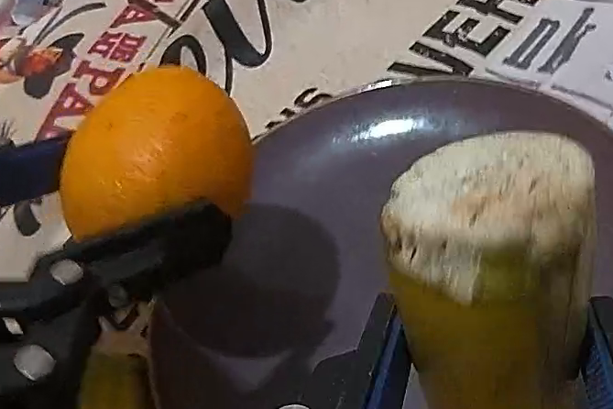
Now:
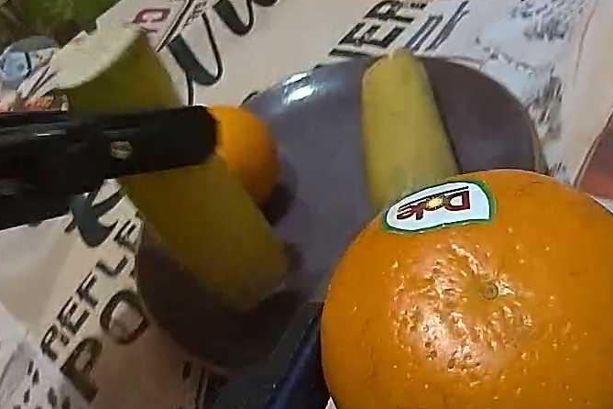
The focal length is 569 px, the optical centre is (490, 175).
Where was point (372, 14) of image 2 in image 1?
[467, 0]
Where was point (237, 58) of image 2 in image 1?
[292, 33]
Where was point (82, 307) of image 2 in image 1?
hidden
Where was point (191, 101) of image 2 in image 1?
[229, 91]
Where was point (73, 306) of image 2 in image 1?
hidden
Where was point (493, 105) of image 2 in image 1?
out of view
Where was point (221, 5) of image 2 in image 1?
out of view
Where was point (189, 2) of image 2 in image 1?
out of view
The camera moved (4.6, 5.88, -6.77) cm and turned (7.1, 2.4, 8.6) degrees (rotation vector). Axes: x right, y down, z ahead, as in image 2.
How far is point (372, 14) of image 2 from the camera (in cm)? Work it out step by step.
Same point in image 1: (467, 0)
Lens distortion: too large to triangulate
Depth ≈ 38.5 cm
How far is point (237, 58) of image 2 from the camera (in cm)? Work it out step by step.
Same point in image 1: (292, 33)
Lens distortion: too large to triangulate
Depth ≈ 37.1 cm
